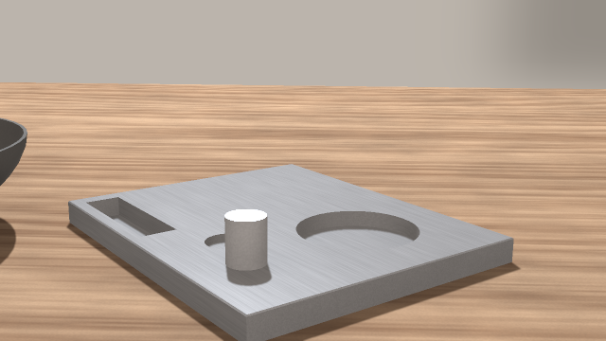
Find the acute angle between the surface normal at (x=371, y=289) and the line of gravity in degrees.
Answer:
90°
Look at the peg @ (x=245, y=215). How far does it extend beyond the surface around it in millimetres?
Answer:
18 mm
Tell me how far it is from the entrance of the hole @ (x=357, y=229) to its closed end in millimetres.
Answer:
7 mm
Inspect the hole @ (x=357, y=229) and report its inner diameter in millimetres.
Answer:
52 mm
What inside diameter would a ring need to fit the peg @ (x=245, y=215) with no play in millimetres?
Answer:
16 mm
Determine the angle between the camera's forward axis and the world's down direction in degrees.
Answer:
76°
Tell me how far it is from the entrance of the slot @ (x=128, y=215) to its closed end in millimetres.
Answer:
9 mm
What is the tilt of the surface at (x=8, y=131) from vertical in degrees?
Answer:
15°
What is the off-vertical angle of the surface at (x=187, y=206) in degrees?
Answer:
90°
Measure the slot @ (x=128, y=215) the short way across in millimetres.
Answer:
16 mm
